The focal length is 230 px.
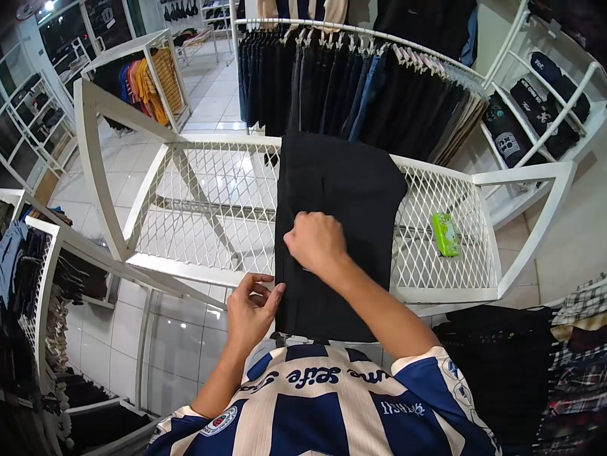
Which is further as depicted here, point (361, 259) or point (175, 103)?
point (175, 103)

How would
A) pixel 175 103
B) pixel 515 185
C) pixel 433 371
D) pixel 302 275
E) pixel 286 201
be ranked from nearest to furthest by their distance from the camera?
pixel 433 371, pixel 302 275, pixel 286 201, pixel 515 185, pixel 175 103

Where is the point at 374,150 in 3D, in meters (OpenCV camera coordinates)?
(0.192, -0.208, 0.584)

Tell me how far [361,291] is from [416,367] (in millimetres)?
152

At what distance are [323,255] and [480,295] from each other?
0.442 metres

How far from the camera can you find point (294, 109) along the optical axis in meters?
1.233

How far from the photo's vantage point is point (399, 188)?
20.83 inches

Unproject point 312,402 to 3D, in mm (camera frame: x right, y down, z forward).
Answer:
(13, 225, 241)

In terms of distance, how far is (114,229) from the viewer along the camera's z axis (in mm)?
382

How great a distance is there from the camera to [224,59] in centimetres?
284.2

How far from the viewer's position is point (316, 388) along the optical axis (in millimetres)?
276

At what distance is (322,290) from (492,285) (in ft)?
1.539

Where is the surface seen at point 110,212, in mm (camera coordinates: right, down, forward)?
(-405, -32, 366)

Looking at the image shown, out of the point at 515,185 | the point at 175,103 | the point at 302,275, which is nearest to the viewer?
the point at 302,275

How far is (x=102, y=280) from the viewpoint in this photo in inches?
46.14

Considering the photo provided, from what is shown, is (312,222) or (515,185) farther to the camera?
(515,185)

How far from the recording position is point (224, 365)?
31.9cm

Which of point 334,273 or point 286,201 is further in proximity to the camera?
point 286,201

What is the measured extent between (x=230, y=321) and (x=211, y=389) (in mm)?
136

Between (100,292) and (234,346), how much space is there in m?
1.600

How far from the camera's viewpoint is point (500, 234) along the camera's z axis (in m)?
1.823

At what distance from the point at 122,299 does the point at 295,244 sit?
172.8 cm

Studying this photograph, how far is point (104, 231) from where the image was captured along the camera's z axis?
1.171 feet
